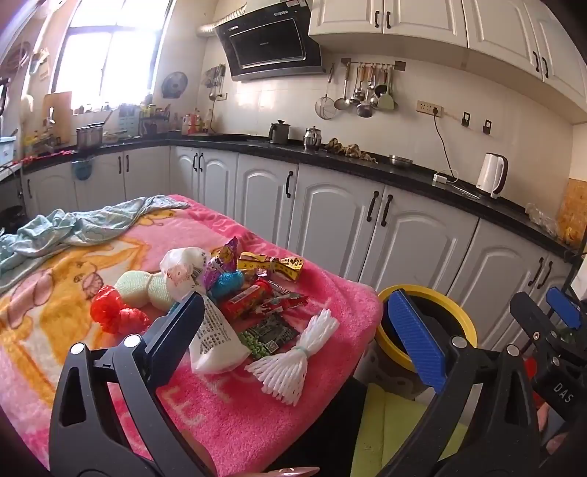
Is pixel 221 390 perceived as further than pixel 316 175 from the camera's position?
No

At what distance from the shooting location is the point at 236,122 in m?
1.828

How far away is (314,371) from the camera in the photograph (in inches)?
9.47

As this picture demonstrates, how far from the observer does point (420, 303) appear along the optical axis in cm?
50.8

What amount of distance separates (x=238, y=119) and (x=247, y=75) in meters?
0.422

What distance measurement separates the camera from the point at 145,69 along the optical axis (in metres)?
1.384

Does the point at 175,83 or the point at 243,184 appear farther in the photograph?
the point at 175,83

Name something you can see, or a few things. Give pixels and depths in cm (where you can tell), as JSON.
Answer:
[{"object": "light blue cloth", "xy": [80, 227]}, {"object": "pink blanket", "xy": [235, 421], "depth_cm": 16.4}, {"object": "white foam net", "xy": [293, 363]}, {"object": "red plastic bag", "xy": [113, 312], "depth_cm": 20.0}, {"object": "purple wrapper", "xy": [219, 264], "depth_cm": 30.3}, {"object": "yellow-rimmed bin", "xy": [465, 322], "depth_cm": 39.3}]

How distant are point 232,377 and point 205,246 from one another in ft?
1.045

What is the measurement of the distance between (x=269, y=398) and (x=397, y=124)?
1425mm

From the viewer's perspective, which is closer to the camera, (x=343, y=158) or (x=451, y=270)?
(x=451, y=270)

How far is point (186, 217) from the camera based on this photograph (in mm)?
602

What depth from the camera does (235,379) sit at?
21.4 centimetres

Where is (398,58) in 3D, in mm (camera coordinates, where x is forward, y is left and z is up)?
(981, -660, 1093)

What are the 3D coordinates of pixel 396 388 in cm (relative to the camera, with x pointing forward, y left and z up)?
(35.8, -21.7, -32.6)

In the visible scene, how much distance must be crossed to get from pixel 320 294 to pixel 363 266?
62.2 cm

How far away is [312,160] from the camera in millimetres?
928

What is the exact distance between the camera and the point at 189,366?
0.215 metres
